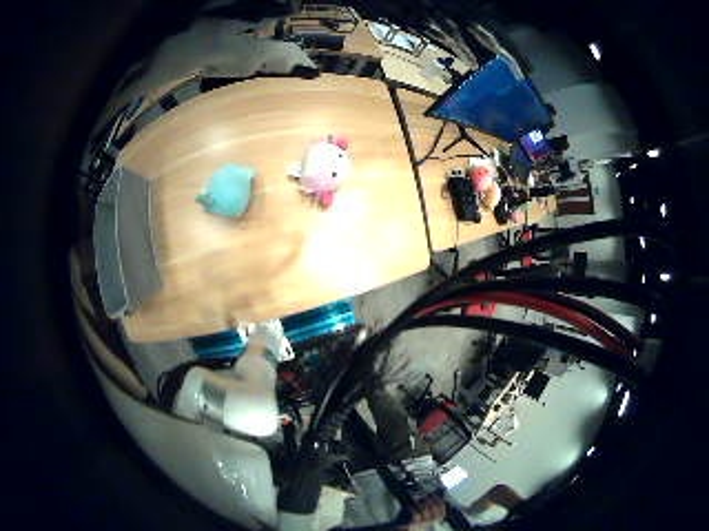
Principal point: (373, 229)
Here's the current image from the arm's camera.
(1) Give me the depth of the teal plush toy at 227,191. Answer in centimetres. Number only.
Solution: 26.2
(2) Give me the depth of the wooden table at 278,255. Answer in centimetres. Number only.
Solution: 37.3
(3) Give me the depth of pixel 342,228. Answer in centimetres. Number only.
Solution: 43.7
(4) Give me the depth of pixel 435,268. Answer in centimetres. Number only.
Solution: 152.6
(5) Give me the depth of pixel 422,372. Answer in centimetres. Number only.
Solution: 150.8
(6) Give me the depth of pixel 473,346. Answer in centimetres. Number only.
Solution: 187.5
